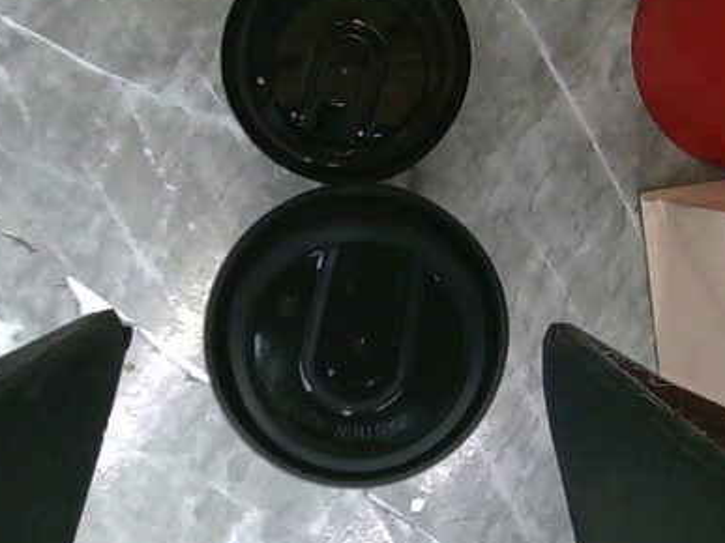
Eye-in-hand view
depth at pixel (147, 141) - 29.5cm
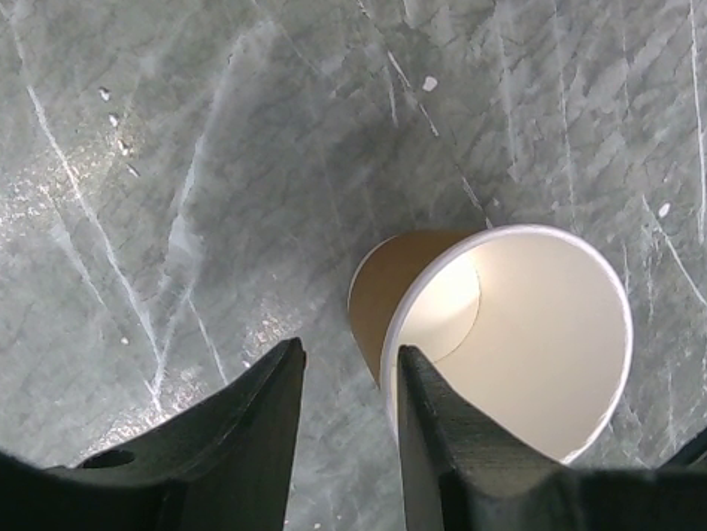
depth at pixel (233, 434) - 8.7cm
